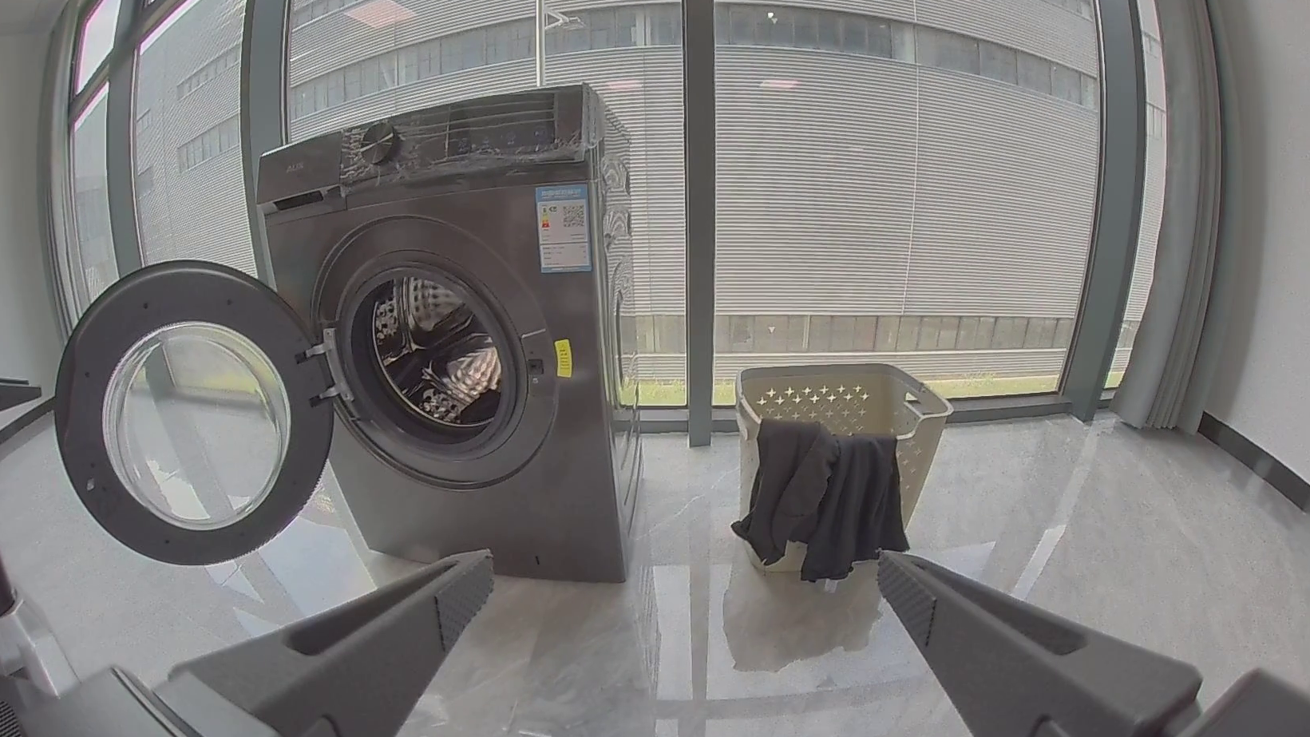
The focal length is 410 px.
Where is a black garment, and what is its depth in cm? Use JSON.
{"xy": [798, 452], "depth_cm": 60.9}
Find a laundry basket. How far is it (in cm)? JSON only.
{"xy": [868, 397], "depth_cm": 88.2}
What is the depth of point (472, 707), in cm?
47.4
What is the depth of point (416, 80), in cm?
96.8
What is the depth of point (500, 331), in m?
0.562
